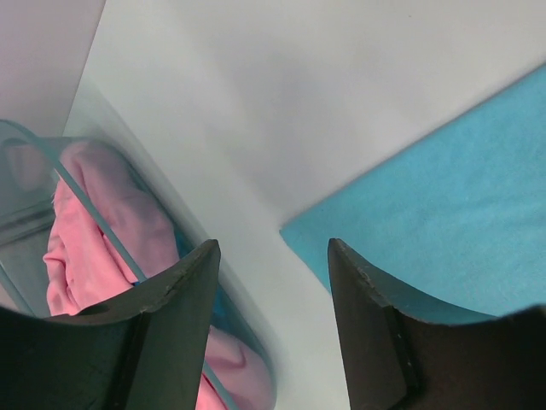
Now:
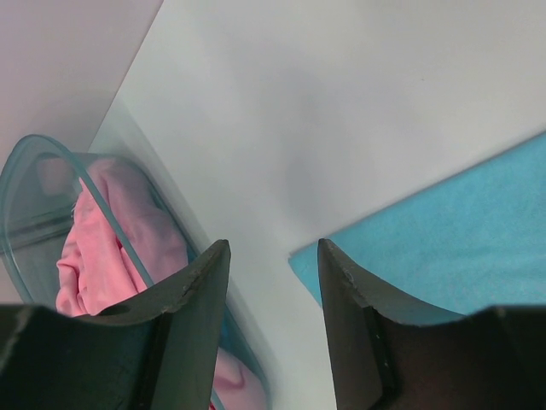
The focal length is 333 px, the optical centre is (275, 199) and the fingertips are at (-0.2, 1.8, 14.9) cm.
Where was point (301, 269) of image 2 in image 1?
[294, 240]
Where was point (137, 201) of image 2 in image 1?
[116, 183]
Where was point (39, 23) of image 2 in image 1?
out of view
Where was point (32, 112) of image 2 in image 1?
out of view
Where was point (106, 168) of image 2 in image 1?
[78, 152]
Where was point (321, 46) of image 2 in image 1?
out of view
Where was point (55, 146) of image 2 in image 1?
[20, 131]
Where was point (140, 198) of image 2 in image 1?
[118, 180]
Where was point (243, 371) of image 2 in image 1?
[243, 350]
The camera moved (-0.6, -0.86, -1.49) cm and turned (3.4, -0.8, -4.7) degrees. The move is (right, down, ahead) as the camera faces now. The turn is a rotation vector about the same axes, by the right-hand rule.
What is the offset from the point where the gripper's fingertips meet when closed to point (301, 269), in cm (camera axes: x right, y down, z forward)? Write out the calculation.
Match in image 1: (294, 240)
Lens distortion: small
Without the rotation = (294, 240) rotated by (-3.4, 0.8, 4.7) degrees = (295, 262)
Disparity in y = 262 − 269 = -7 px, too small to triangulate
Estimated depth ≈ 25.1 cm
Right of the camera = (x − centre x) × depth / focal length = (301 − 275) × 25.1 / 333 = 2.0 cm
Down from the camera = (y − centre y) × depth / focal length = (269 − 199) × 25.1 / 333 = 5.3 cm
From the fingertips = (right, down, depth) − fingertips = (2.0, 5.3, 25.1) − (-0.2, 1.8, 14.9) = (2.2, 3.5, 10.2) cm
Would closing now pinch that exact spot? no
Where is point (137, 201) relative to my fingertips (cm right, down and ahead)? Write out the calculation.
Match in image 1: (116, 183)
Lens distortion: small, but the shift is too small to rely on once the turn is undone
Estimated depth ≈ 28.1 cm
Right of the camera = (x − centre x) × depth / focal length = (137 − 275) × 28.1 / 333 = -11.6 cm
Down from the camera = (y − centre y) × depth / focal length = (201 − 199) × 28.1 / 333 = 0.2 cm
From the fingertips = (right, down, depth) − fingertips = (-11.6, 0.2, 28.1) − (-0.2, 1.8, 14.9) = (-11.4, -1.6, 13.2) cm
Would closing now pinch that exact spot? no
